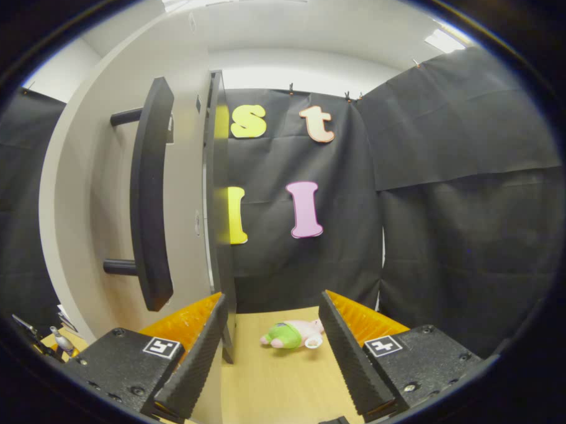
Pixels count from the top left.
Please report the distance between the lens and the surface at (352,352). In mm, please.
66 mm
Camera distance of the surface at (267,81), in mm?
1058 mm
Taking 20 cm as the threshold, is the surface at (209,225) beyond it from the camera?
yes
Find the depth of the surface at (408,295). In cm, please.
78.7 cm
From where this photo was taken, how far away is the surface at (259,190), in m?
0.974 m
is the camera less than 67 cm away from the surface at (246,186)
no
